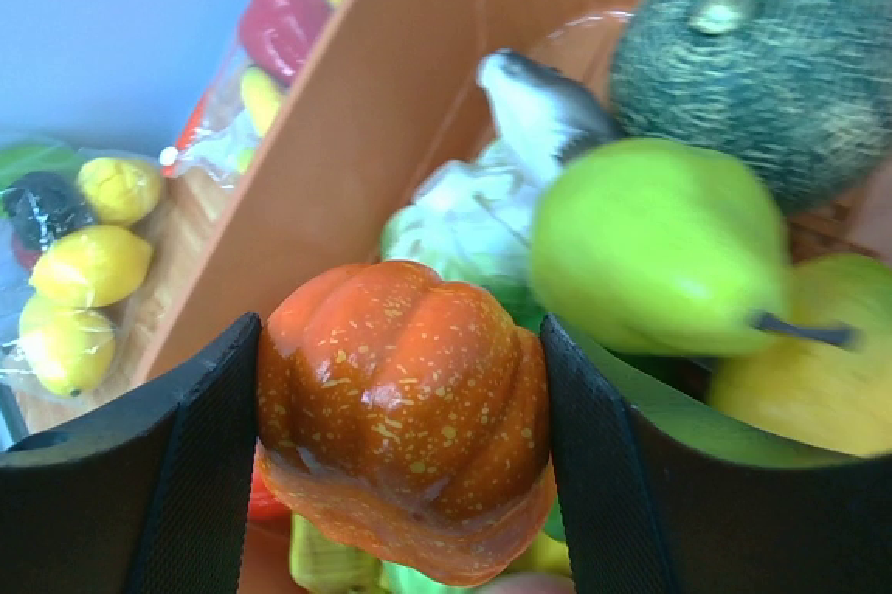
Which side of the frame should the arm head for if it wants to touch the green fruit at x=660, y=234: right or left?
Answer:
Right
Would shoving the green fruit at x=660, y=234 leftward bring it closer to the middle of the picture?
Answer:
Yes
In top-left-origin pixel coordinates, would checking whether the y of the green fruit at x=660, y=234 exceeds the y of the orange pumpkin-like fruit at x=405, y=388 return true?
Answer:
No
Suppose you skip the green fruit at x=660, y=234 except when it is nearer the camera than the orange pumpkin-like fruit at x=405, y=388. Do you skip the green fruit at x=660, y=234?
Answer:
Yes
